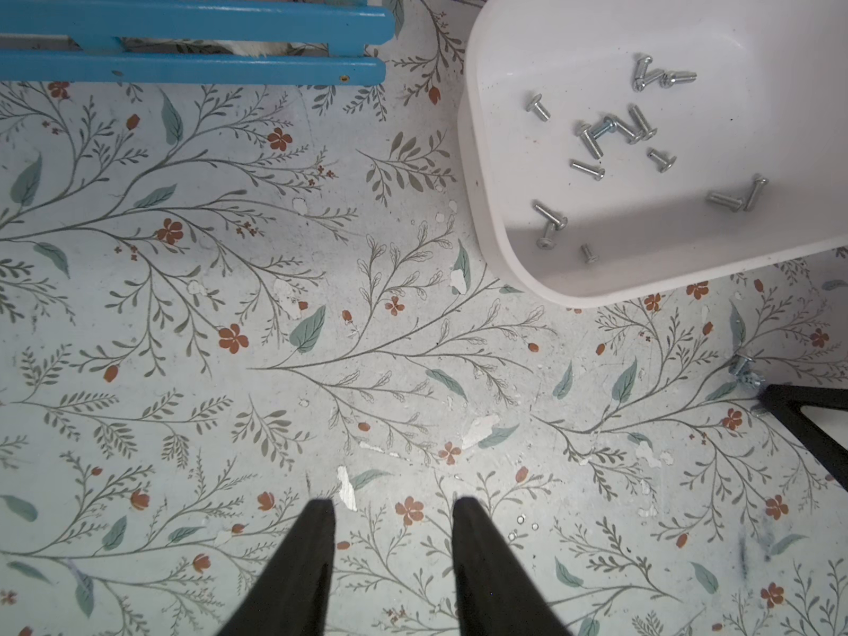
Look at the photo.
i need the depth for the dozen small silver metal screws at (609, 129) 24.3 centimeters or so.
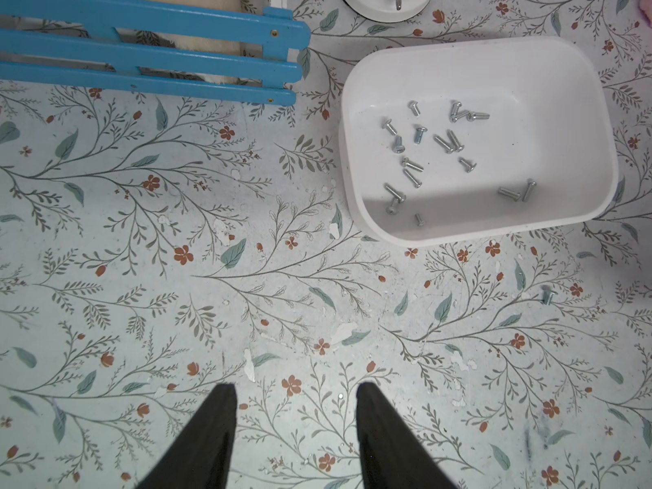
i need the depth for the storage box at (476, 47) 24.2 centimeters or so.
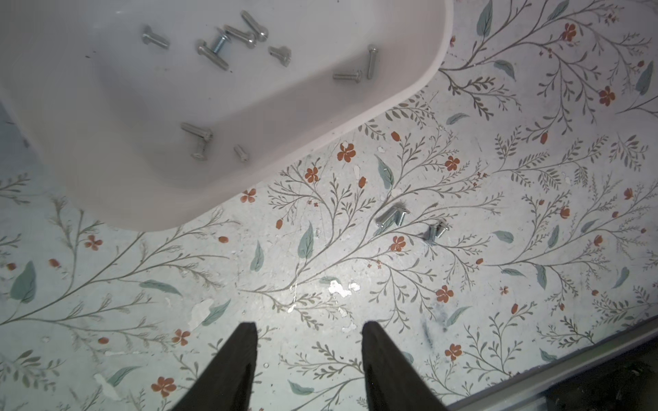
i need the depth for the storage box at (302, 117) 19.6 centimeters or so.
